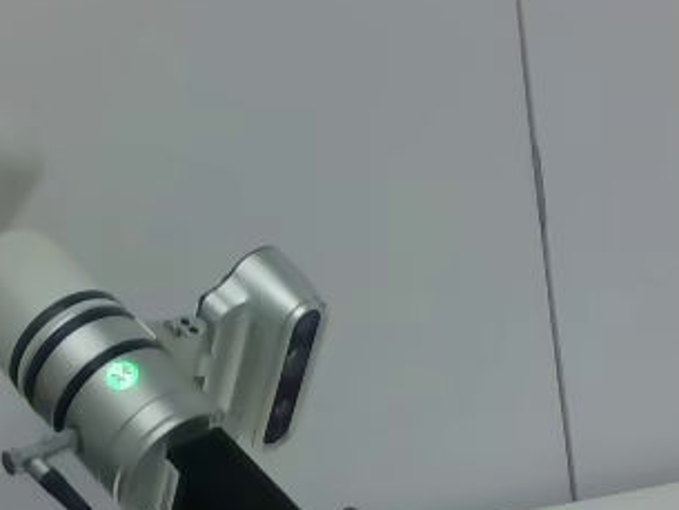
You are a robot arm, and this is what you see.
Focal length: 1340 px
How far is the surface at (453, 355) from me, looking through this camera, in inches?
Estimated at 35.4 inches.
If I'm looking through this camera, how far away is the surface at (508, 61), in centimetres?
The depth is 89.2 centimetres.
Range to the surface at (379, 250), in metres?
About 0.882 metres from the camera.
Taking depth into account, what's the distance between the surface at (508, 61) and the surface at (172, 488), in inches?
I get 18.0 inches.
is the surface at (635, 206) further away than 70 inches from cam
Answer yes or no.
no
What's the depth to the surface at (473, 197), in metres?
About 0.895 metres from the camera.
